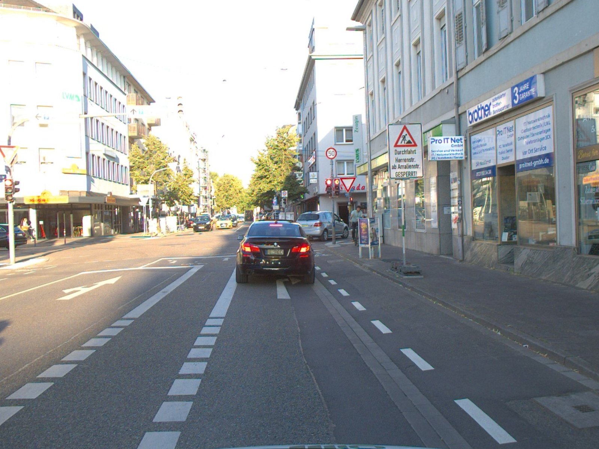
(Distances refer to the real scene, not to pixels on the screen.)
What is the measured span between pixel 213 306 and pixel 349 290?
3.30 metres

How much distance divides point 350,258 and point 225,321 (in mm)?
11769

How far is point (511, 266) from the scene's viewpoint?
13.3 meters

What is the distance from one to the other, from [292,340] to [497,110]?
8.49 metres

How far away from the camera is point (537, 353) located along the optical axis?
20.8 feet

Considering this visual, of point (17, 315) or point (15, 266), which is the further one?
point (15, 266)

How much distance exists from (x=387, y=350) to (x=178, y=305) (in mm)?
4882

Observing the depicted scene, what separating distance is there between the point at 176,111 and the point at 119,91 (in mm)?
38761

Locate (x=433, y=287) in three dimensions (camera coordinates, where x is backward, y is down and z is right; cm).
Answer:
(-1159, 115, 258)

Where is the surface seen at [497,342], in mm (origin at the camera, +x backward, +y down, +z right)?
(-6985, 1307, 2290)

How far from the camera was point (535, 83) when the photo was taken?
11.8 m

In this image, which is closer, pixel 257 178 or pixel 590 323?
pixel 590 323

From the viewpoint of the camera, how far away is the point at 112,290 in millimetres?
13297

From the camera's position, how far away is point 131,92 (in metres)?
67.8

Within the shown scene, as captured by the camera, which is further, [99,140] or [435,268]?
[99,140]

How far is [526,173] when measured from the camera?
14.2 meters

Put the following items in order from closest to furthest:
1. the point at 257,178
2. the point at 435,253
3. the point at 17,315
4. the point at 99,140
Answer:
the point at 17,315 → the point at 435,253 → the point at 99,140 → the point at 257,178

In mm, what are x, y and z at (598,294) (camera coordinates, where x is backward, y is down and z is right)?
(-9574, 1067, 4760)

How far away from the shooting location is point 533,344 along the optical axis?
6.67 m

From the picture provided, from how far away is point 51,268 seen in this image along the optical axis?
2171cm

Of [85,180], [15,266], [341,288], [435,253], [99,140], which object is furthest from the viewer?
[99,140]

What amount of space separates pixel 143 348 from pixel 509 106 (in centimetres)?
947

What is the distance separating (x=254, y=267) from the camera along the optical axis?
13475mm
